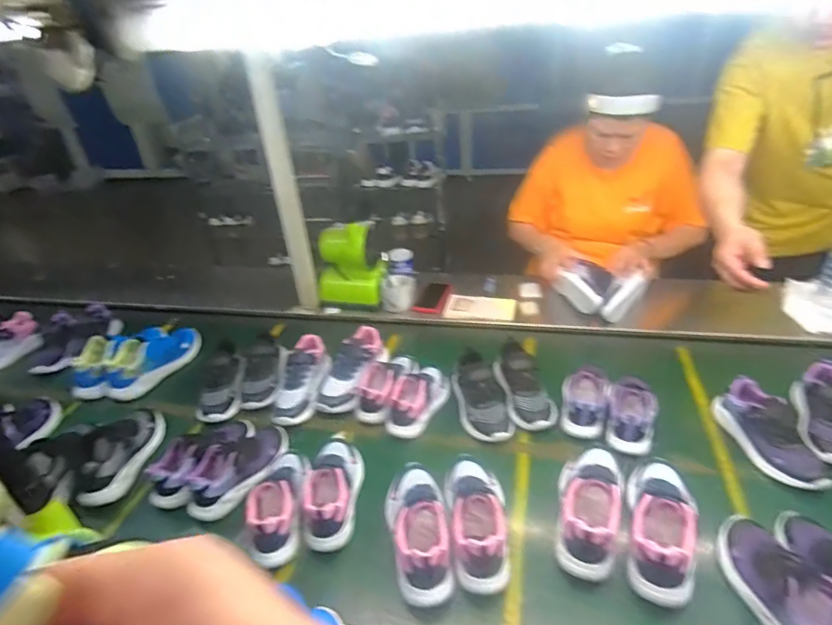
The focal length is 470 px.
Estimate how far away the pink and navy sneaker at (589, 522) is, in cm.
75.1
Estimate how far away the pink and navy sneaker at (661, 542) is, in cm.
71.9
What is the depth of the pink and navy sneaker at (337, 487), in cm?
83.2
